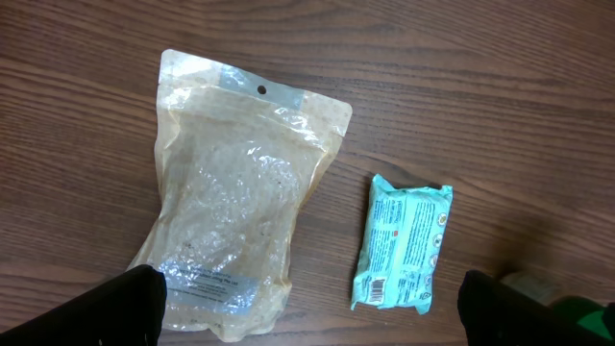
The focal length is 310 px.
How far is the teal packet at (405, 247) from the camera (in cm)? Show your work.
Real size ~ 7.0 cm
Edge pixels: (364, 240), (437, 254)
Size in pixels = sqrt((437 - 364)**2 + (254 - 240)**2) = 74 px
Depth = focal length * real size / size in pixels = 310 * 7.0 / 74 = 29.3 cm
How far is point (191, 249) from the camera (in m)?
0.24
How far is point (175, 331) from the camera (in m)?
0.28
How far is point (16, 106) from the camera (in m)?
0.25
